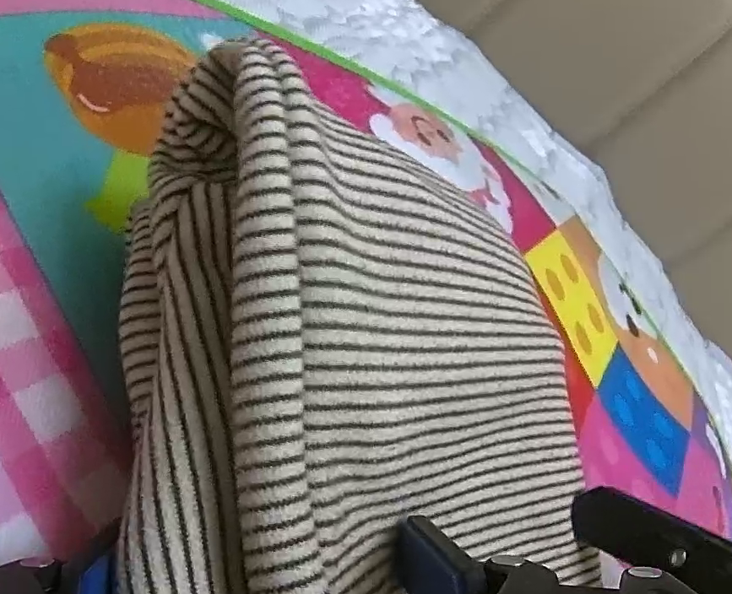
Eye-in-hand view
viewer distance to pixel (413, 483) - 147 millimeters
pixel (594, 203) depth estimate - 666 millimeters
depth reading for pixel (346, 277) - 136 millimeters
